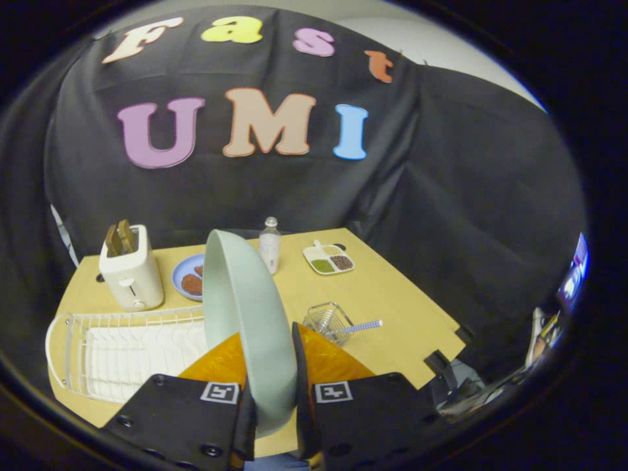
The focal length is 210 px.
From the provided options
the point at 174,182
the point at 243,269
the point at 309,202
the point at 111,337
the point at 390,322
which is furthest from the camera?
the point at 309,202

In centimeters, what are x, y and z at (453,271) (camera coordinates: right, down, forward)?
(71.9, 19.2, 91.1)

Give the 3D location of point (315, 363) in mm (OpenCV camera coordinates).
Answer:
(3, 69, 85)

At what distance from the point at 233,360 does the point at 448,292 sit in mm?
1162

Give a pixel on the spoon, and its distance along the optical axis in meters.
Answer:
(363, 326), 0.339 meters

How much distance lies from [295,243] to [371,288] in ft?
1.17

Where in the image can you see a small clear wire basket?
(328, 322)

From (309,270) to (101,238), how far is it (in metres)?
0.90

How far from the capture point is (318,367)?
8.1 centimetres

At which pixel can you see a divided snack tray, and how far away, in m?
(328, 260), 0.731 m

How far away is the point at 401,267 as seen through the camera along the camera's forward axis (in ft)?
3.91

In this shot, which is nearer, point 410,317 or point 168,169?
point 410,317

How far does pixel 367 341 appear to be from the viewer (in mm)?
445

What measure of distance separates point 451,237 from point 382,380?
3.548 ft

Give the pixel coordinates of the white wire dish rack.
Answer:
(118, 354)

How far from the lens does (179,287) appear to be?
469mm

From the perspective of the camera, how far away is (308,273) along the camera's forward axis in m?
0.67

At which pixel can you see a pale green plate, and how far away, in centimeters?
[248,314], 8.0 centimeters

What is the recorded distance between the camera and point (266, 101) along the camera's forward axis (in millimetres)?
636

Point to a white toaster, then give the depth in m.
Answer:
(131, 275), 0.315 m

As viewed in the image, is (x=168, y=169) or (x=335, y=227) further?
(x=335, y=227)

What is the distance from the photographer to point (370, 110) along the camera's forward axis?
83.2 cm

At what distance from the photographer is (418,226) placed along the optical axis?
107.1 cm
